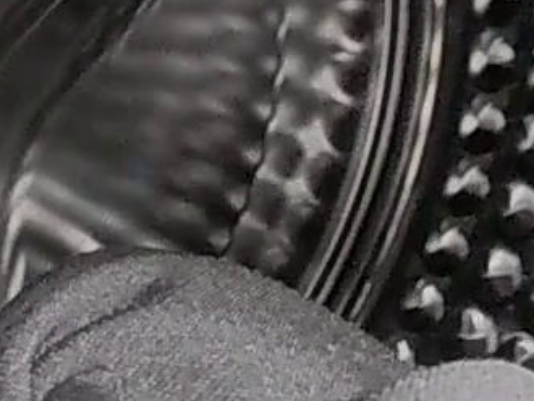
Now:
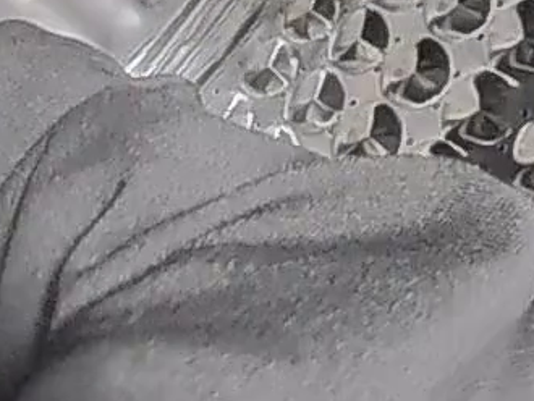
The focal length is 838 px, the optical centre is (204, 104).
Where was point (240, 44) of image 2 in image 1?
out of view
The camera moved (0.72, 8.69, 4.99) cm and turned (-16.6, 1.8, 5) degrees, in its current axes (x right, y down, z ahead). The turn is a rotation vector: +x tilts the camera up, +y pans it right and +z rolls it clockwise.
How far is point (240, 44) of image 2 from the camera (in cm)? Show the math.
In image 1: out of view, so can't triangulate
Depth by eye ≈ 35.9 cm
